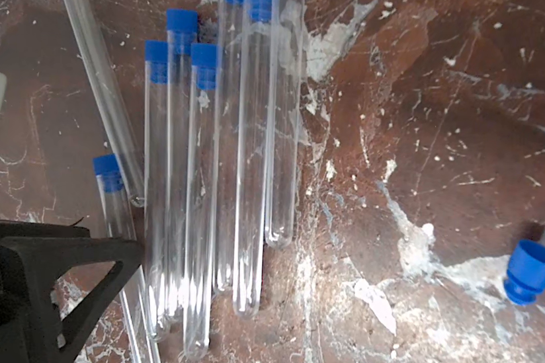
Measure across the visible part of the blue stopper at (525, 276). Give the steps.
Real size ≈ 2.3 cm
Edges: (512, 301), (544, 246)
Size in pixels = sqrt((544 - 512)^2 + (301 - 246)^2) = 64 px
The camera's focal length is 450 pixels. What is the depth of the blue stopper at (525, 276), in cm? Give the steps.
Depth = focal length * real size / size in pixels = 450 * 2.3 / 64 = 16.2 cm
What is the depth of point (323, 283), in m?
0.218
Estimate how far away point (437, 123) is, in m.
0.186
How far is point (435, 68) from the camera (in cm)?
18.4
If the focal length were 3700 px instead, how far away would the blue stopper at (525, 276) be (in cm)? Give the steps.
Depth = focal length * real size / size in pixels = 3700 * 2.3 / 64 = 133.0 cm
